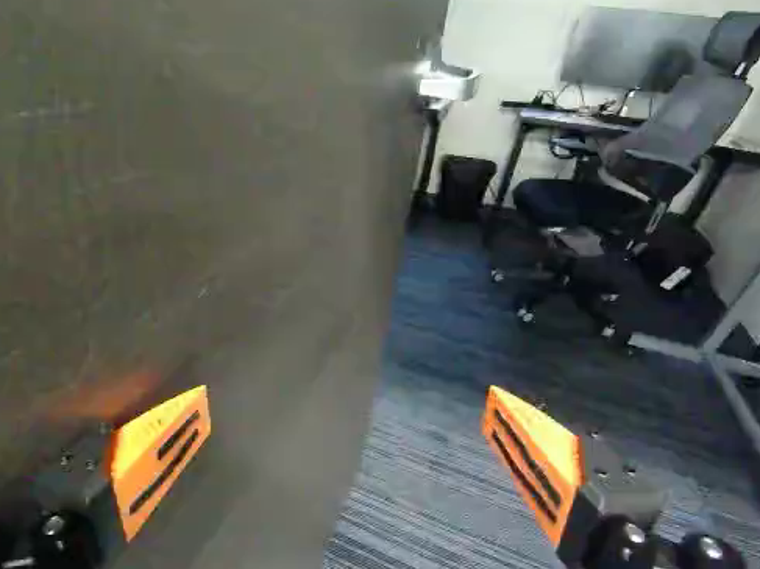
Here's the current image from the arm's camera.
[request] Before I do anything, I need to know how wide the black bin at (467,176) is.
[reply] That'd be about 0.302 m.
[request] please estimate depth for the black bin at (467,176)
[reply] It's about 2.563 m away.
